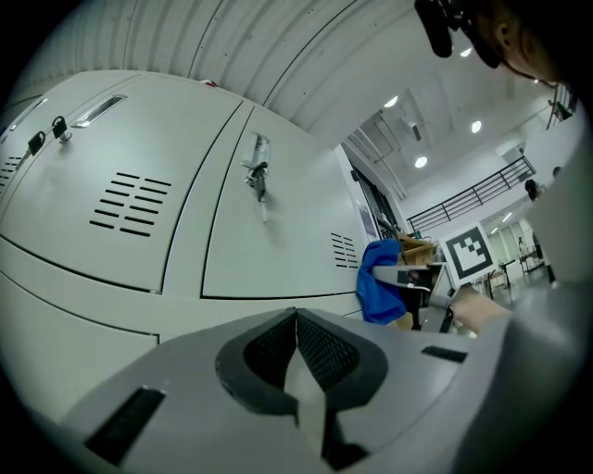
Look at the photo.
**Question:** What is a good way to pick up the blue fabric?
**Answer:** Pinch a fold and lift gently

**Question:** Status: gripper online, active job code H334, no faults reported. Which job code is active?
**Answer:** H334

**Question:** Quick sanity check: the cloth located at (377, 285) more than 0.5 m out from the camera? Answer in JSON.
**Answer:** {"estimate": false}

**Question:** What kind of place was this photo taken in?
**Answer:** Indoors, beside pale metal lockers

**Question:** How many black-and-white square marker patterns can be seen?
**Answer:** There is one marker pattern.

**Question:** If you measured straight from point (381, 199) to the cloth located at (377, 285) with a ruler, what would you get (m)? Answer in JSON.
**Answer:** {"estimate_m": 5.18}

